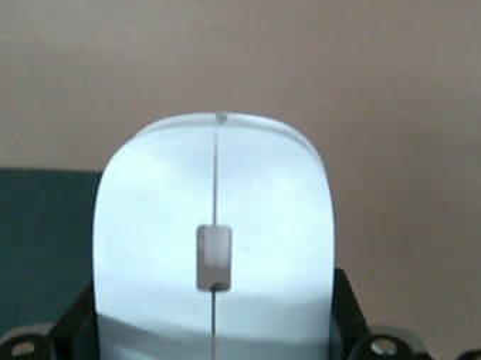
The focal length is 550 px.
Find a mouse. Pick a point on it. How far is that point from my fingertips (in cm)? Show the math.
Where the fingertips would meet: pixel (219, 312), depth ≈ 16.4 cm
Mouse: pixel (213, 233), depth ≈ 12.2 cm
Forward = object depth − fingertip depth = 12.2 − 16.4 = -4.2 cm
Right of the fingertips ≈ 0.1 cm
Down from the fingertips ≈ -3.4 cm
Total distance = √(forward² + right² + down²) = √((-4.2)² + 0.1² + (-3.4)²) = 5.4 cm
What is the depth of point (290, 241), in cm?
12.4
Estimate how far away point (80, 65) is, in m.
0.323
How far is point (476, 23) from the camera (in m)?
0.300
